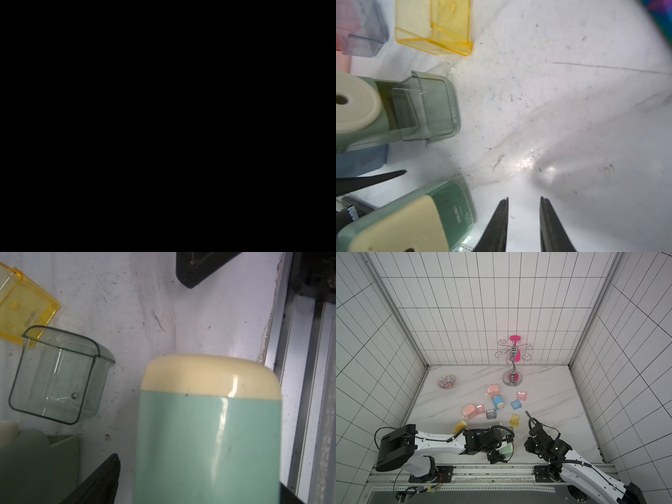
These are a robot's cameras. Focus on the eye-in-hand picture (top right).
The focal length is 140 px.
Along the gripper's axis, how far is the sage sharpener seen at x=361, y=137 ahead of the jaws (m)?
Approx. 0.048 m.

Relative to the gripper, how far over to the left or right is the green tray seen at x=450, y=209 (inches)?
2.7 in left.

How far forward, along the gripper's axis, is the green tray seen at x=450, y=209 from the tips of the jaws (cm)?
Approx. 2.3 cm.

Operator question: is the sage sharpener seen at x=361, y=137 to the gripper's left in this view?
Yes.

